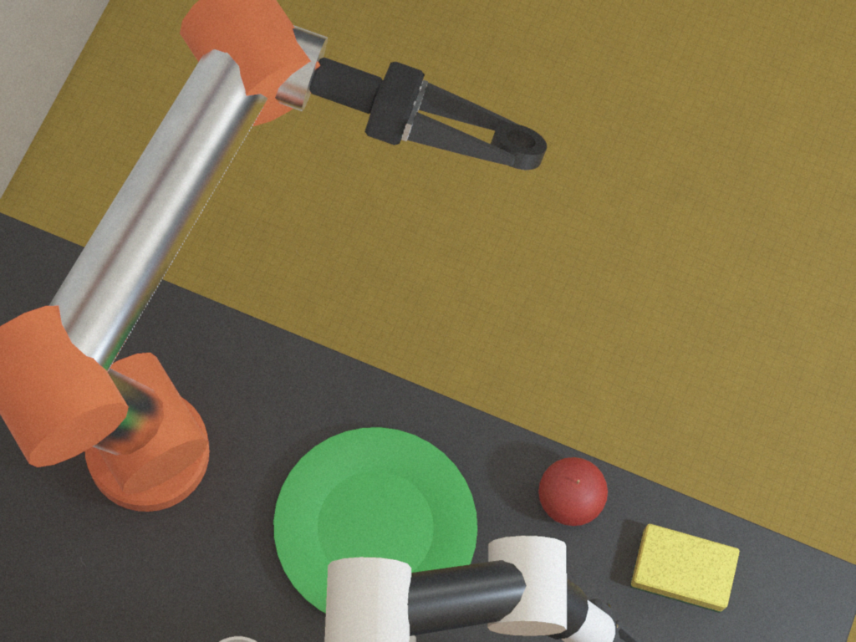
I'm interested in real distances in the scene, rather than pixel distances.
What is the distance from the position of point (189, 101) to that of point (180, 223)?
130 mm

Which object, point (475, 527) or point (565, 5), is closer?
point (475, 527)

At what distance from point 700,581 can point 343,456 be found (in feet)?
1.398

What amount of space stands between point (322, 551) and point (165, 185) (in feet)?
1.625

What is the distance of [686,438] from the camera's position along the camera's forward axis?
2.971m

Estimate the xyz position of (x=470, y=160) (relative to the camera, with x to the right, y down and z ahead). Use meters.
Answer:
(0.072, -0.274, 3.120)

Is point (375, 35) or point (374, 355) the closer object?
point (374, 355)

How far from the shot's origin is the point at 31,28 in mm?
2868

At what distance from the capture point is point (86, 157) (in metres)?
3.080

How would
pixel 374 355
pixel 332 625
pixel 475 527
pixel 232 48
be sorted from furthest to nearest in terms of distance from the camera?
pixel 374 355, pixel 475 527, pixel 232 48, pixel 332 625

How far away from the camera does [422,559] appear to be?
2.065 meters

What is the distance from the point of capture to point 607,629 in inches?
70.65

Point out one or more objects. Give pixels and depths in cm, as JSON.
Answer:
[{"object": "plate", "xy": [372, 507], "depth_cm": 208.2}]

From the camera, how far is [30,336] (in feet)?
5.573

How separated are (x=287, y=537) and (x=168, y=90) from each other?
1.282 metres

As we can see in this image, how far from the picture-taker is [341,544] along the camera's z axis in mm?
2065

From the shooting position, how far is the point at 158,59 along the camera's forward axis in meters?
3.151

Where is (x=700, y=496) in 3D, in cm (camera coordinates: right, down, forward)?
(43.7, 28.1, 293.9)
